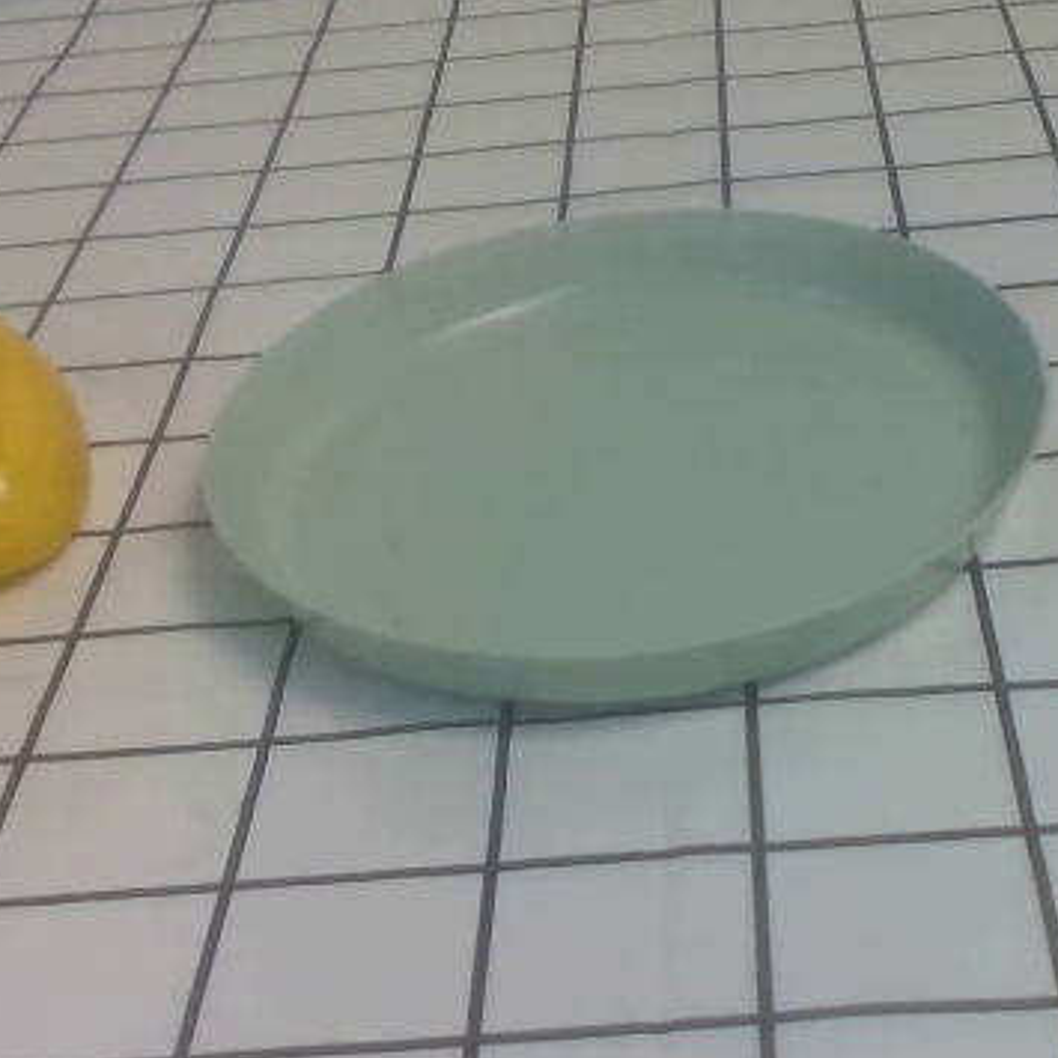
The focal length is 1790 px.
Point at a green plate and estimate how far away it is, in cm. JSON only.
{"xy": [627, 439], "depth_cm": 42.0}
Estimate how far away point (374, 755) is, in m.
0.343
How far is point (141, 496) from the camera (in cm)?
42.6
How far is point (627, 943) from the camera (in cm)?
30.1
